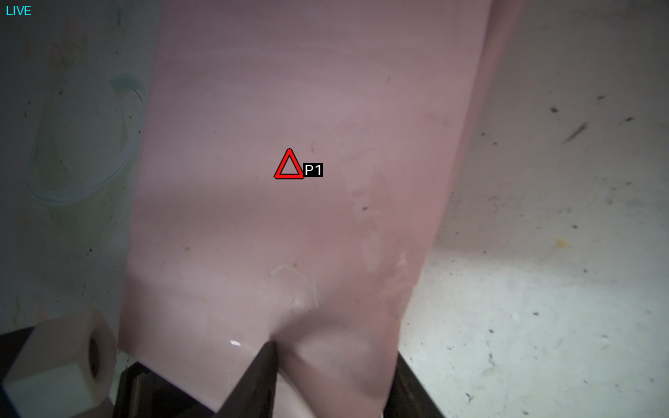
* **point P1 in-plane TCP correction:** left 1.2 cm; up 6.8 cm
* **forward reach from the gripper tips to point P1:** 1.9 cm
